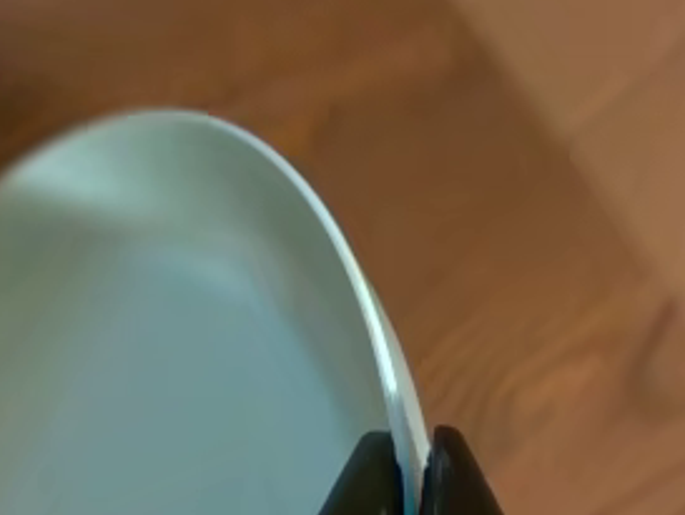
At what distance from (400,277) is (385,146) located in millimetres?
85

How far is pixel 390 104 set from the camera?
487 millimetres

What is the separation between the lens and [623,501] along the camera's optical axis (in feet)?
1.390

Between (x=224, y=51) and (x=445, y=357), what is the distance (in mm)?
202

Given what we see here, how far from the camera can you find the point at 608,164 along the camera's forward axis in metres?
0.533

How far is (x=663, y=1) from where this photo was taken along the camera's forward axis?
46.4 cm

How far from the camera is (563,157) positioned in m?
0.546

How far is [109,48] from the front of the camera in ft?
1.335

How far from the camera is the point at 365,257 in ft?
1.382

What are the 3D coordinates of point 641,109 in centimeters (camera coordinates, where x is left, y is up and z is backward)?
(-19.1, 9.5, -50.3)

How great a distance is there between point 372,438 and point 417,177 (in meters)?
0.384

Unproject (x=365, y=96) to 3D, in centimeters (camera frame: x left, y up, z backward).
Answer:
(-1.4, 9.6, -48.0)

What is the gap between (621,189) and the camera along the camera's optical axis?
53.5 centimetres

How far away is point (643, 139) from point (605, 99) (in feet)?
0.117

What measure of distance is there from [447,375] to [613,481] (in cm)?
10.9

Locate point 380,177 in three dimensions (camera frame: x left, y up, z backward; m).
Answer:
(-0.022, 0.045, -0.453)

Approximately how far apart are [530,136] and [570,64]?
0.180 ft

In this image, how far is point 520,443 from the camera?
0.408 meters
